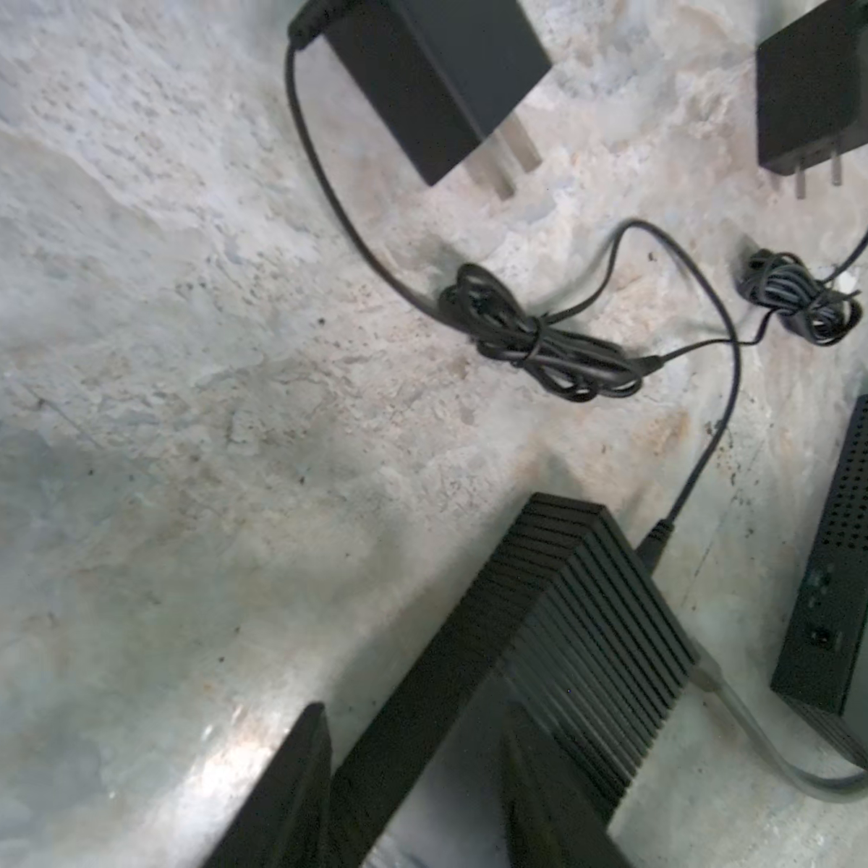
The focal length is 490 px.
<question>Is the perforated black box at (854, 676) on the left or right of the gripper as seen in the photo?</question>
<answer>Right</answer>
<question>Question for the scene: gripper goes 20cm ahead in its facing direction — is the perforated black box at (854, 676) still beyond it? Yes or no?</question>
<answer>No</answer>
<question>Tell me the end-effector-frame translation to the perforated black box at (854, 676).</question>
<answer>Right: 19.2cm, down: 8.8cm, forward: 8.1cm</answer>
